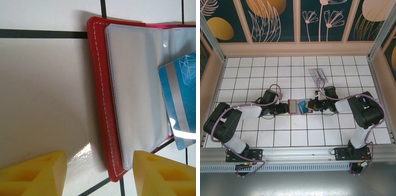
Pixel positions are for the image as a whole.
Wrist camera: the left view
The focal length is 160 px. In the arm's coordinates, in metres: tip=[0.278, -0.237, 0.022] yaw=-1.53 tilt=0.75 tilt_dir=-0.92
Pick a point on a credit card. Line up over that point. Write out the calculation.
Credit card: pixel (190, 106)
Spot straight below the gripper: (87, 151)
Gap right in the image ≈ 0.100 m
Gap up in the image ≈ 0.024 m
Image right, in the arm's axes = (cos(yaw), sin(yaw)) = (cos(-1.53), sin(-1.53)) = (0.041, -0.999)
Image up, in the arm's axes = (-sin(yaw), cos(yaw)) = (0.999, 0.041)
Move = gap right * image right + gap up * image up = 0.100 * (0.041, -0.999) + 0.024 * (0.999, 0.041) = (0.028, -0.099) m
New position = tip + move = (0.278, -0.237) + (0.028, -0.099) = (0.306, -0.336) m
Length of the move = sqrt(0.028^2 + (-0.099)^2) = 0.103 m
Lined up before the move (within 0.02 m)? 0.103 >= 0.02, so no
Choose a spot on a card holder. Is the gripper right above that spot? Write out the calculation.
Card holder: pixel (100, 102)
Spot straight below the gripper: (87, 151)
Gap right in the image ≈ 0.004 m
Gap up in the image ≈ 0.032 m
Image right, in the arm's axes = (cos(yaw), sin(yaw)) = (cos(-1.53), sin(-1.53)) = (0.041, -0.999)
Image up, in the arm's axes = (-sin(yaw), cos(yaw)) = (0.999, 0.041)
Move = gap right * image right + gap up * image up = 0.004 * (0.041, -0.999) + 0.032 * (0.999, 0.041) = (0.032, -0.003) m
New position = tip + move = (0.278, -0.237) + (0.032, -0.003) = (0.310, -0.240) m
Length of the move = sqrt(0.032^2 + (-0.003)^2) = 0.032 m
Lined up (within 0.02 m)? 0.032 >= 0.02, so no
